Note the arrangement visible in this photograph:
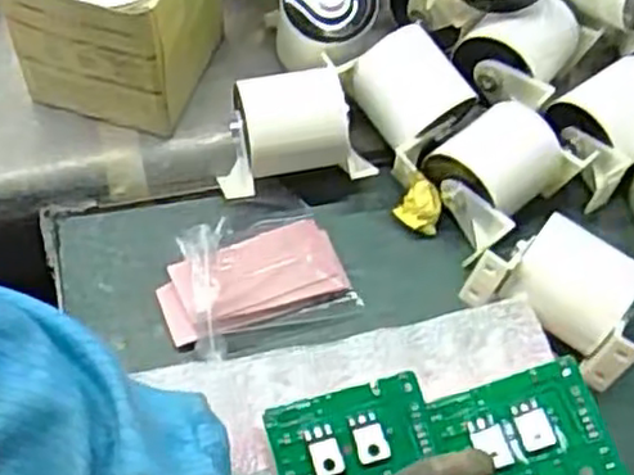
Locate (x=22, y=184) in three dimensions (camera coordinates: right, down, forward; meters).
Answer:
(-0.188, -0.034, 0.546)

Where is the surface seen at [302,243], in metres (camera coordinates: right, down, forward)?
(-0.009, 0.003, 0.531)

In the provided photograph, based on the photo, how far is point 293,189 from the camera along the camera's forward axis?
56.0 centimetres

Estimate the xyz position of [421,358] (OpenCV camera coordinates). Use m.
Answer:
(0.058, 0.068, 0.496)

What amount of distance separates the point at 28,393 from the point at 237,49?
358 mm

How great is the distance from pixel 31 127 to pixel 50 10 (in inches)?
4.08

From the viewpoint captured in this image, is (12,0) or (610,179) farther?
(610,179)

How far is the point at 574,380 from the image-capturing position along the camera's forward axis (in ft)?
1.530

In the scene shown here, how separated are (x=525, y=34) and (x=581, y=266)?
0.166m

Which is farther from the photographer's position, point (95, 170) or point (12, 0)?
point (95, 170)

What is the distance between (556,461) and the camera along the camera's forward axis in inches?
17.81

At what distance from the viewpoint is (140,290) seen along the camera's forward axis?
51.5cm

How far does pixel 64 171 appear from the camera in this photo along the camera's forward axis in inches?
21.75

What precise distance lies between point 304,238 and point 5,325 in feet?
0.805

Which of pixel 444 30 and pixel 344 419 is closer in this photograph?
pixel 344 419

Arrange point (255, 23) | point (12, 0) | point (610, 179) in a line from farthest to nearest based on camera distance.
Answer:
point (255, 23), point (610, 179), point (12, 0)

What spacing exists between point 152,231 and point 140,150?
6.6 centimetres

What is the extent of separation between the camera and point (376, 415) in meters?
0.450

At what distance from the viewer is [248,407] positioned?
45.9 centimetres

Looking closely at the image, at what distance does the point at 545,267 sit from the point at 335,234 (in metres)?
0.131

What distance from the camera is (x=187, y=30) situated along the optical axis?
1.756 ft

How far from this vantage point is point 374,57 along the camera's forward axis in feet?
1.775

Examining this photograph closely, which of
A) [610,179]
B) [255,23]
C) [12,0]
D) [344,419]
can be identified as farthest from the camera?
[255,23]
